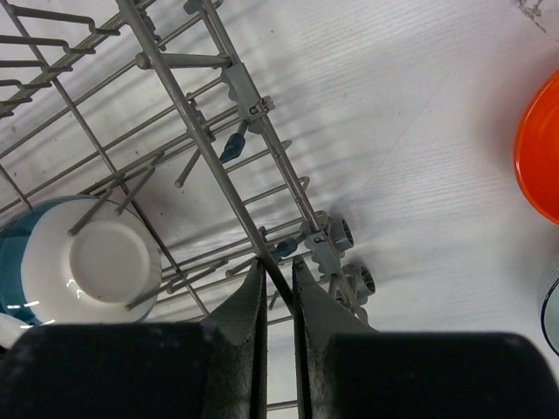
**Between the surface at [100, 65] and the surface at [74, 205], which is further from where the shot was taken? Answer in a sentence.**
Between the surface at [100, 65] and the surface at [74, 205], the one that lies farther from the camera is the surface at [100, 65].

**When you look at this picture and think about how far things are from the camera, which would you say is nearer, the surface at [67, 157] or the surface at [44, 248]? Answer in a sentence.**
Depth-wise, of the surface at [67, 157] and the surface at [44, 248], the nearer is the surface at [44, 248].

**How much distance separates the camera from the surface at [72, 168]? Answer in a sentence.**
From the viewpoint of this photo, the surface at [72, 168] is 12.5 inches away.

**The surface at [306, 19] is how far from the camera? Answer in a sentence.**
The surface at [306, 19] is at a depth of 9.3 inches.

